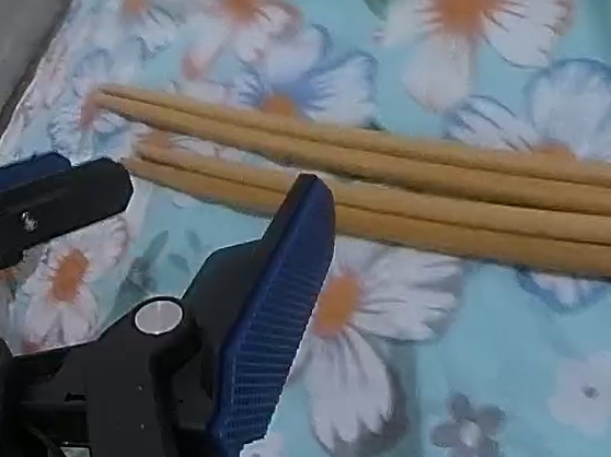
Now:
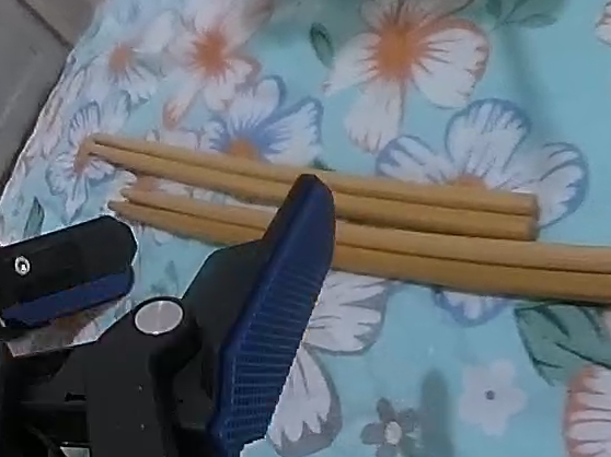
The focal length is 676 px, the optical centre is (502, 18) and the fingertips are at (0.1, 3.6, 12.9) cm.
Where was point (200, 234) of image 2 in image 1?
[228, 199]
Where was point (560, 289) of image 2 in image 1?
out of view
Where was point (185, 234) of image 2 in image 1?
[210, 198]
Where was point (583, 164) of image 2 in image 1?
out of view
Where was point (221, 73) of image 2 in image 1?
[253, 21]
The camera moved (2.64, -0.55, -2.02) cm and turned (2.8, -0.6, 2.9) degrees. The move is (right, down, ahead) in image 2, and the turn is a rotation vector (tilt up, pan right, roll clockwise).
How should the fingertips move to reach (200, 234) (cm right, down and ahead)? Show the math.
Match in image 1: (228, 199)
Lens distortion: too large to triangulate
Depth by eye ~ 21.2 cm
Right of the camera ~ -10.6 cm
Down from the camera ~ 7.6 cm
From the fingertips = (right, down, depth) - fingertips = (-10.6, 7.6, 21.2) - (0.1, 3.6, 12.9) = (-10.7, 4.0, 8.3) cm
Between the fingers? no
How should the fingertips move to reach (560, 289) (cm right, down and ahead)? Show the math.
Match in image 1: out of view, so can't triangulate
Depth by eye ~ 15.0 cm
Right of the camera ~ 1.3 cm
Down from the camera ~ 6.4 cm
From the fingertips = (right, down, depth) - fingertips = (1.3, 6.4, 15.0) - (0.1, 3.6, 12.9) = (1.2, 2.8, 2.1) cm
Between the fingers? no
